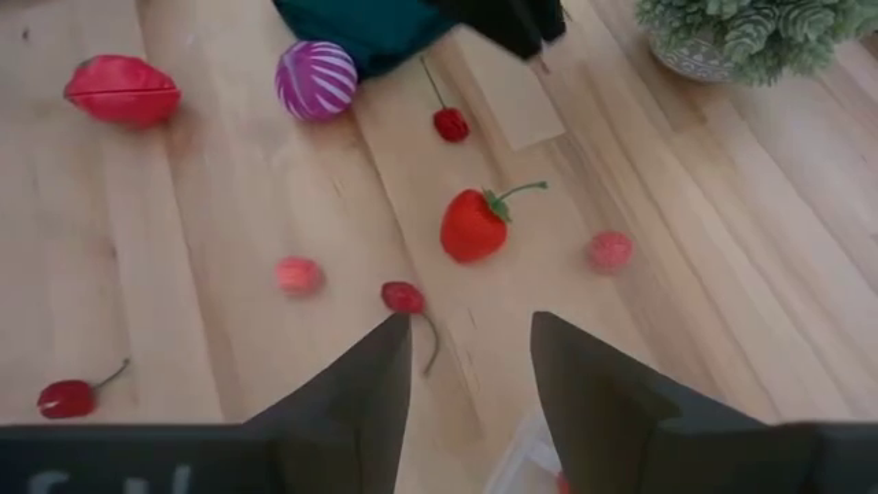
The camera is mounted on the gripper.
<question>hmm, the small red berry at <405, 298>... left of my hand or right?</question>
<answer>Left</answer>
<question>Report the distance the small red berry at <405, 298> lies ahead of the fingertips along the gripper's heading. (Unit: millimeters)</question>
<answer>140 mm</answer>
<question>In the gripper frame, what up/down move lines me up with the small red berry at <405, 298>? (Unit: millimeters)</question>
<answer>Down: 63 mm</answer>
